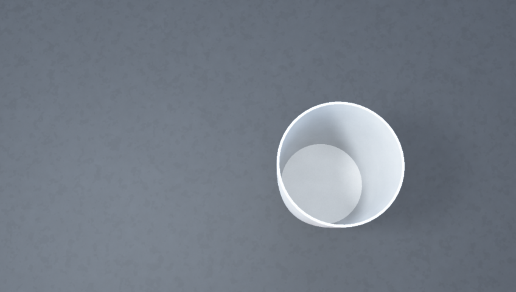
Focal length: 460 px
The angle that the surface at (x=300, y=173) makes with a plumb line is 90°.
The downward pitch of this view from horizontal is 78°.
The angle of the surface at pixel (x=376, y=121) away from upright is 1°.
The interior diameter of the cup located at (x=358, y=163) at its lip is 7.5 cm.
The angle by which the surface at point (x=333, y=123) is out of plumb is 2°.
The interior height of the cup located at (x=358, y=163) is 10.6 cm.
